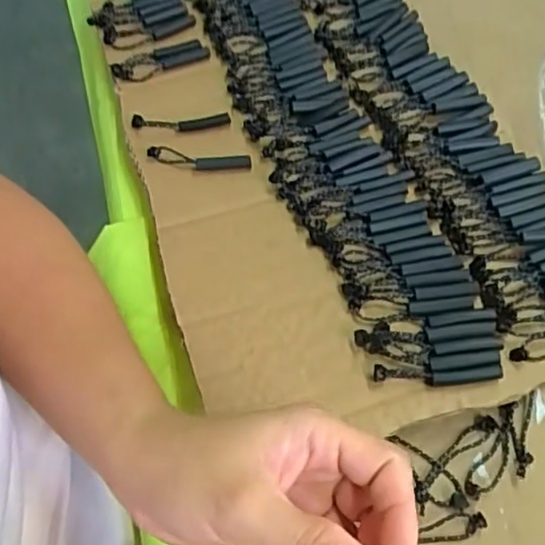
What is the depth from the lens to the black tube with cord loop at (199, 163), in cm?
43.0
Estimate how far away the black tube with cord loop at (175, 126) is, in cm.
44.5
